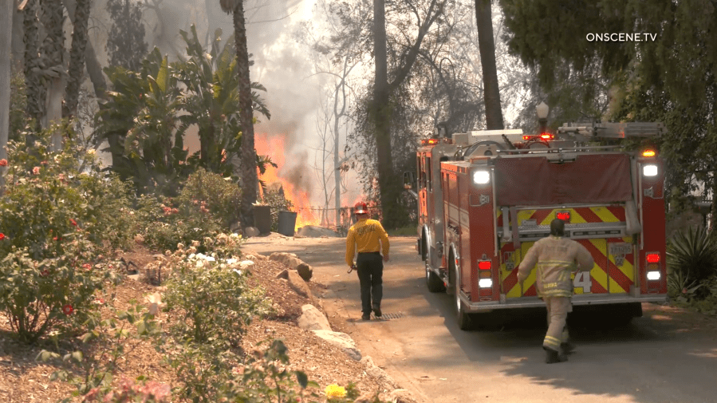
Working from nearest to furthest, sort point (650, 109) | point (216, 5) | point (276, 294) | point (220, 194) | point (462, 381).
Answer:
point (462, 381) → point (276, 294) → point (650, 109) → point (220, 194) → point (216, 5)

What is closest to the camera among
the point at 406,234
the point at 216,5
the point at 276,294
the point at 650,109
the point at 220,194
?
the point at 276,294

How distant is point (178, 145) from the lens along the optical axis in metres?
34.5

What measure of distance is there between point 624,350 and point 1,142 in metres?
7.44

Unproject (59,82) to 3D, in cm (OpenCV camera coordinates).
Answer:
(-496, -197, 1493)

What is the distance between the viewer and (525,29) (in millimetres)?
14195

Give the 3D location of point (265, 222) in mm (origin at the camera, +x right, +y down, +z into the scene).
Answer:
(-2997, 666, 28906)

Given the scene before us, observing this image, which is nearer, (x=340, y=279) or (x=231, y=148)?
(x=340, y=279)

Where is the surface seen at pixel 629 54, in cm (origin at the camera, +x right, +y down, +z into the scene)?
(389, -211, 1292)

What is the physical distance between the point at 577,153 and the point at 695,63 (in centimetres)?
298

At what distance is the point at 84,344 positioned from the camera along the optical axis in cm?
698

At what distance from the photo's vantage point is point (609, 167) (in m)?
10.7

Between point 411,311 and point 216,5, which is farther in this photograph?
point 216,5

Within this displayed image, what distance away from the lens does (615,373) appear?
8.82 m

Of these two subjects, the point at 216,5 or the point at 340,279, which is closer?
the point at 340,279

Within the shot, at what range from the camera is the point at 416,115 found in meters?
37.0

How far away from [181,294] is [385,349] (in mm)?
3965

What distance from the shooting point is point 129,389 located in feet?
12.8

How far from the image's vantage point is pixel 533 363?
9.68 meters

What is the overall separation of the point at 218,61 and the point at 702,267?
25174 mm

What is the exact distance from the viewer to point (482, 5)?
22234 mm

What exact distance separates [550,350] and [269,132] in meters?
70.3

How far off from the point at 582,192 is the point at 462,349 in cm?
235
